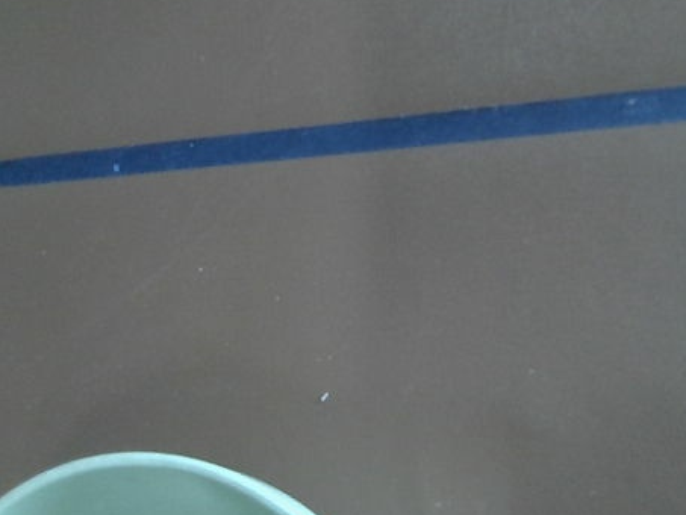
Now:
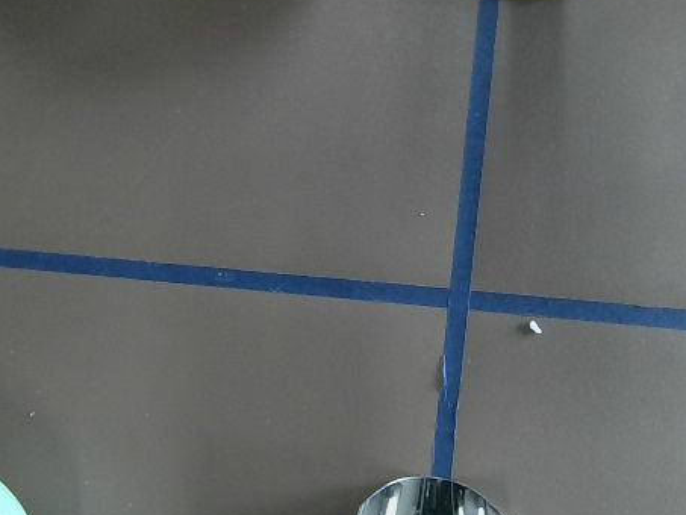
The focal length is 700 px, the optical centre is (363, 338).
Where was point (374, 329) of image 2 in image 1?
out of view
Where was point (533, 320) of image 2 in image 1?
out of view
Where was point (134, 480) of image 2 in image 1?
[528, 492]
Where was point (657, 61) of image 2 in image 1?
out of view
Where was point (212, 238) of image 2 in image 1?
[606, 44]
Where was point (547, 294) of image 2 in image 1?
out of view
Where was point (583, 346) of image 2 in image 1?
out of view
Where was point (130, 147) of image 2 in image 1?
out of view
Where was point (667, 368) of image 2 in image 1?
out of view
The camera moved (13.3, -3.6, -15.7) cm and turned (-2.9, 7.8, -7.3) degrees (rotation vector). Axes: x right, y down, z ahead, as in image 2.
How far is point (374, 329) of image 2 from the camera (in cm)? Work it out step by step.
In image 1: out of view, so can't triangulate
Estimated depth ≈ 35.6 cm
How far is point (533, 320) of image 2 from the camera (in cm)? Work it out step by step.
In image 1: out of view, so can't triangulate
Estimated depth ≈ 35.0 cm
